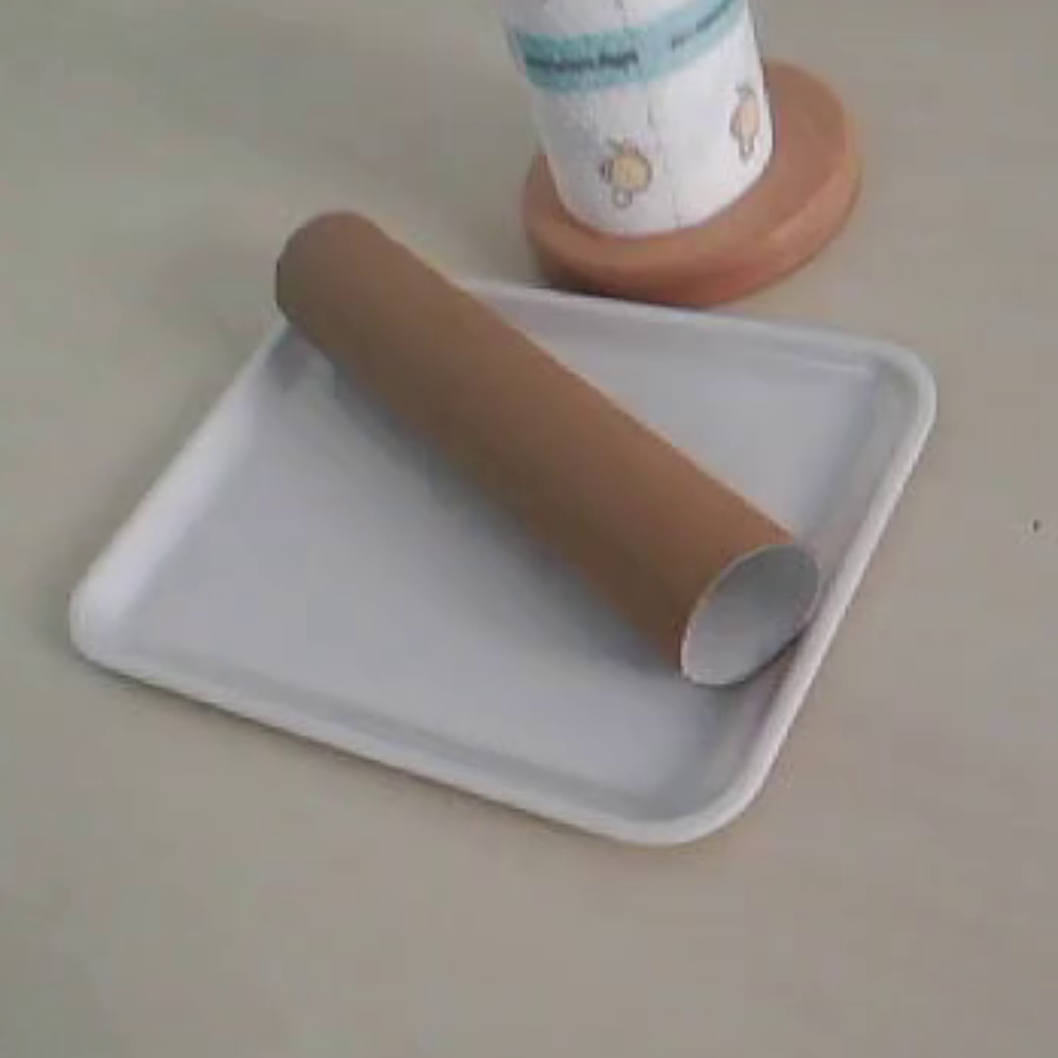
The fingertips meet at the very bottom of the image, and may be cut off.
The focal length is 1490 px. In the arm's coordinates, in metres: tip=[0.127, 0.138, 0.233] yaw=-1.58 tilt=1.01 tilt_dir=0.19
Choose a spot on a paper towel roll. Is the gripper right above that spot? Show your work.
Paper towel roll: at (636, 53)
Where the gripper would land: below the image
Gap right in the image: about -0.037 m
Gap up in the image: about 0.395 m
Image right, in the arm's axes = (cos(yaw), sin(yaw)) = (cos(-1.58), sin(-1.58)) = (-0.009, -1.000)
Image up, in the arm's axes = (-sin(yaw), cos(yaw)) = (1.000, -0.009)
Move = gap right * image right + gap up * image up = -0.037 * (-0.009, -1.000) + 0.395 * (1.000, -0.009) = (0.395, 0.033) m
New position = tip + move = (0.127, 0.138) + (0.395, 0.033) = (0.522, 0.171) m
Length of the move = sqrt(0.395^2 + 0.033^2) = 0.396 m
Lined up (within 0.02 m)? 0.396 >= 0.02, so no
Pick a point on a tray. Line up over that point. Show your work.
Tray: at (311, 582)
Where the gripper would land: below the image
Gap right in the image: about -0.174 m
Gap up in the image: about 0.265 m
Image right, in the arm's axes = (cos(yaw), sin(yaw)) = (cos(-1.58), sin(-1.58)) = (-0.009, -1.000)
Image up, in the arm's axes = (-sin(yaw), cos(yaw)) = (1.000, -0.009)
Move = gap right * image right + gap up * image up = -0.174 * (-0.009, -1.000) + 0.265 * (1.000, -0.009) = (0.267, 0.172) m
New position = tip + move = (0.127, 0.138) + (0.267, 0.172) = (0.394, 0.310) m
Length of the move = sqrt(0.267^2 + 0.172^2) = 0.318 m
Already lined up (within 0.02 m)? 0.318 >= 0.02, so no
